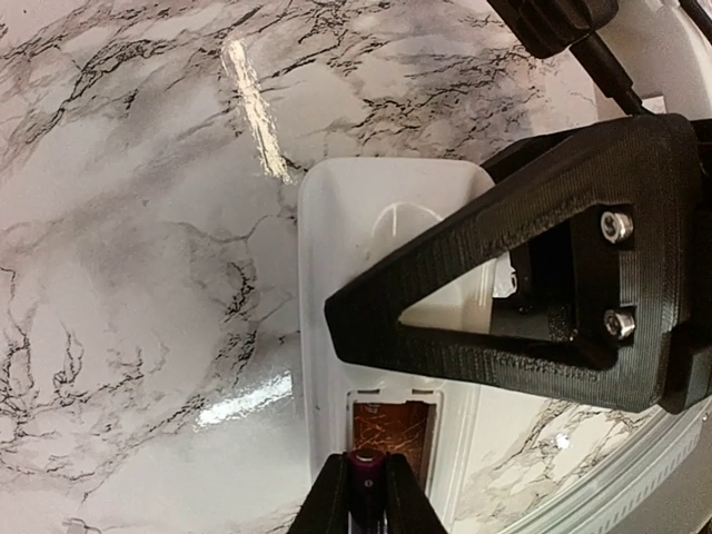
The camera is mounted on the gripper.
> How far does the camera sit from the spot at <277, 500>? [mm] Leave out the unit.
151
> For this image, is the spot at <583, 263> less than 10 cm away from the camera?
Yes.
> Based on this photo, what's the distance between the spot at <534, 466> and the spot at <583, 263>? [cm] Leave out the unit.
17.4
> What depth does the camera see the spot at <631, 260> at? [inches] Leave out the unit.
2.4
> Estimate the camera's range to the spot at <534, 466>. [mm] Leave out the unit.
190
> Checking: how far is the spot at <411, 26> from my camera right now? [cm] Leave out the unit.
12.7
